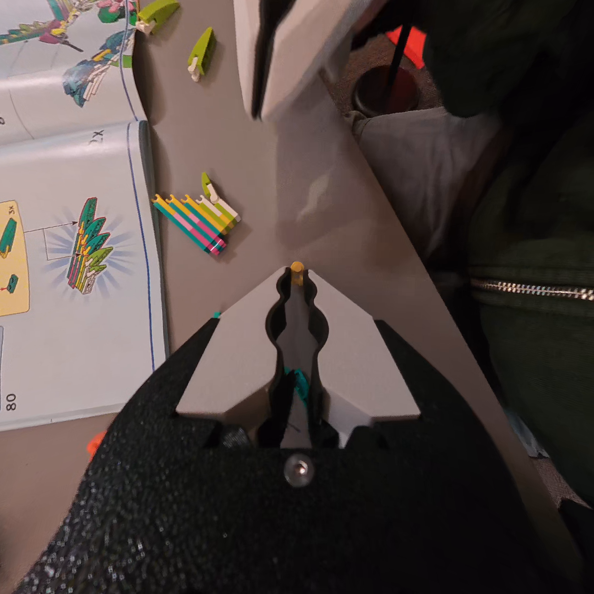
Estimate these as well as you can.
1. From this vantage point, how far off is the spot at pixel (6, 328)? Measure in cm.
16.2
2. Depth reading at the spot at pixel (110, 212)? Measure in cm.
16.6
3. Estimate how far from the lens the spot at pixel (512, 253) is. Measure in cm.
15.4
4. Can you tell how far the spot at pixel (575, 2) is from the camera? Measure in cm.
14.6
5. What's the length of the vector from the spot at pixel (592, 116) to the spot at pixel (110, 212)? Measure in cm.
32.3
6. need distance the spot at pixel (42, 361) to the spot at pixel (512, 253)
Measure in cm.
30.3
